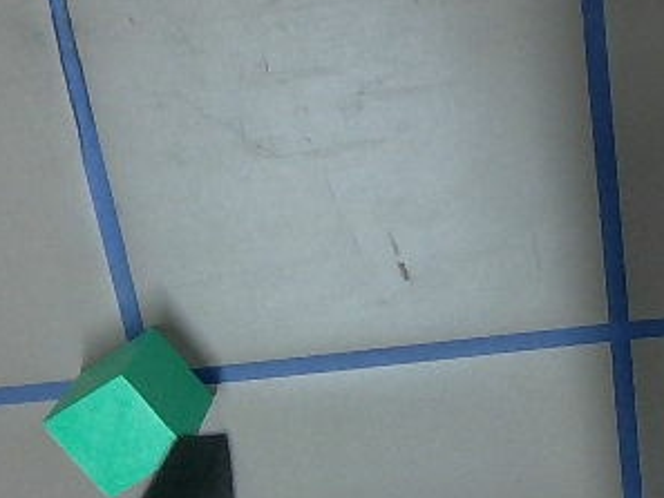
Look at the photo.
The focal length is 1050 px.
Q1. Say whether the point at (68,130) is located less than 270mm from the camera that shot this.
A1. no

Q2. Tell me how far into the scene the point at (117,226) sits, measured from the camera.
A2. I'd estimate 520mm.

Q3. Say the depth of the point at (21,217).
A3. The camera is 525mm from the point at (21,217).

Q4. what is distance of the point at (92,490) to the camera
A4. 577mm from the camera.

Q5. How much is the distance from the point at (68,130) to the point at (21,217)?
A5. 52mm or so.

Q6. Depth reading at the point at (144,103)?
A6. It's 496mm away.

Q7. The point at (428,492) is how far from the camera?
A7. The depth is 551mm.

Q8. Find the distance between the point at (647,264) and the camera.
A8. The camera is 490mm from the point at (647,264).

